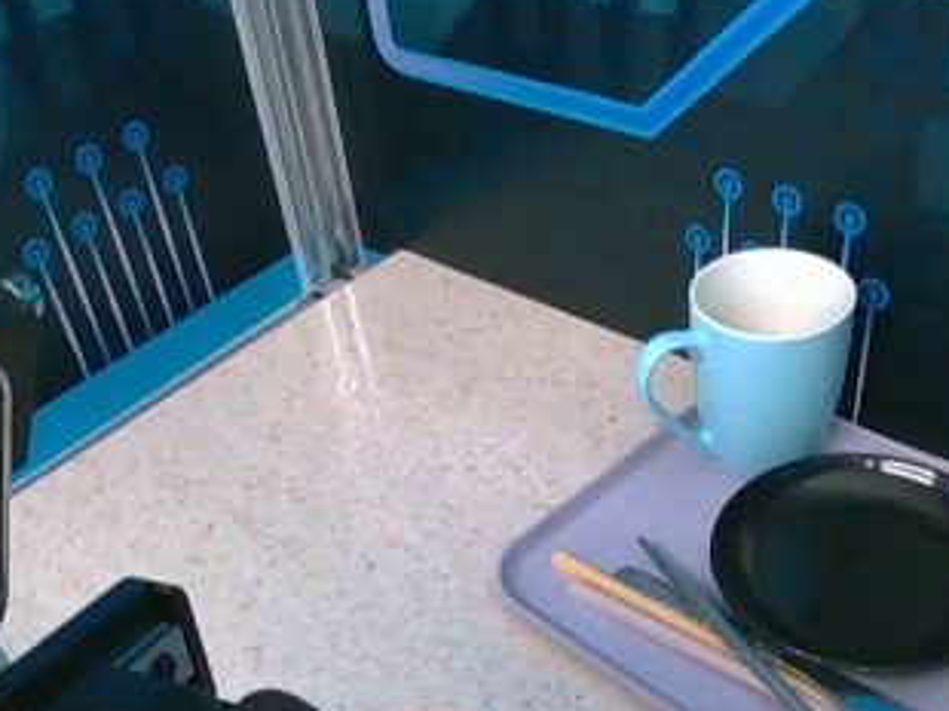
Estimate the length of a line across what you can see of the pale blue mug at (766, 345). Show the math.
Physical size ≈ 11.5 cm
Edges: (701, 442), (825, 260)
Size in the image = sqrt((825 - 701)^2 + (442 - 260)^2) = 220 px
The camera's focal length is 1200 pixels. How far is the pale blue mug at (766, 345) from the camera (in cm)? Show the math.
Depth = focal length * physical size / size in the image = 1200 * 11.5 / 220 = 62.7 cm
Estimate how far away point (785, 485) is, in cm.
62.3
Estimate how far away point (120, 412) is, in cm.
78.8
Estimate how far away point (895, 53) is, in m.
0.558
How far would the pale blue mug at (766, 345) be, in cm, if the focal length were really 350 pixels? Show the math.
Depth = focal length * physical size / size in the image = 350 * 11.5 / 220 = 18.3 cm
